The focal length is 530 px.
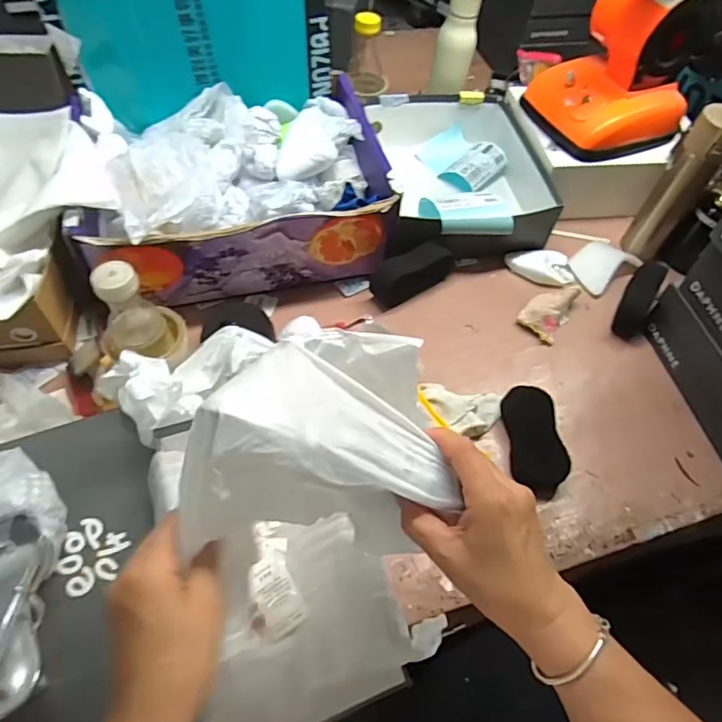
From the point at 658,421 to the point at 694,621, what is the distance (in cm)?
60.9

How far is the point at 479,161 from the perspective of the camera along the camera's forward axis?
0.885 m

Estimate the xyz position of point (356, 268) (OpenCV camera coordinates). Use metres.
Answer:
(-0.006, -0.135, 0.765)

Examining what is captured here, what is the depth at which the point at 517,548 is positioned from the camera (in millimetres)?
329

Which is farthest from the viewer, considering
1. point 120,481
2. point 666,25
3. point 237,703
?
point 666,25

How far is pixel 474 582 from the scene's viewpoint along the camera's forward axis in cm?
33.1

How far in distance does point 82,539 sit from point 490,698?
1.456 ft

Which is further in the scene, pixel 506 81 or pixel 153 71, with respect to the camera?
pixel 506 81

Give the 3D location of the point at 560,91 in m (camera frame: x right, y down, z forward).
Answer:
(0.308, -0.417, 0.801)

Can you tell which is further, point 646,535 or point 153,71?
point 153,71

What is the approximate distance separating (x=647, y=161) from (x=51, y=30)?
2.886 ft

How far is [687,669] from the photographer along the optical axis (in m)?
1.055

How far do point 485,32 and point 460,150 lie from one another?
0.397 meters

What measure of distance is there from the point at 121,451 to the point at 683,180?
81.0 centimetres

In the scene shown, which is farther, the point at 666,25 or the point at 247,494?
the point at 666,25

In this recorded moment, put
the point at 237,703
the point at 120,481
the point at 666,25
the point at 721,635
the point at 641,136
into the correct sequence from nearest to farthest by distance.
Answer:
the point at 237,703
the point at 120,481
the point at 666,25
the point at 641,136
the point at 721,635

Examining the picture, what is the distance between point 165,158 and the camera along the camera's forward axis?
66.9 centimetres

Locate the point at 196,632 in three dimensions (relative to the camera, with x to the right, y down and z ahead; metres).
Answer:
(-0.097, 0.160, 0.318)

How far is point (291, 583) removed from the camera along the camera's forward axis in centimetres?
52.8

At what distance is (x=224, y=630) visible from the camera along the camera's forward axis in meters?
0.337

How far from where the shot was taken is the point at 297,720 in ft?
1.478

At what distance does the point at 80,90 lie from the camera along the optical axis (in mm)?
720

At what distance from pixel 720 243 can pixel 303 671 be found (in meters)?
0.626
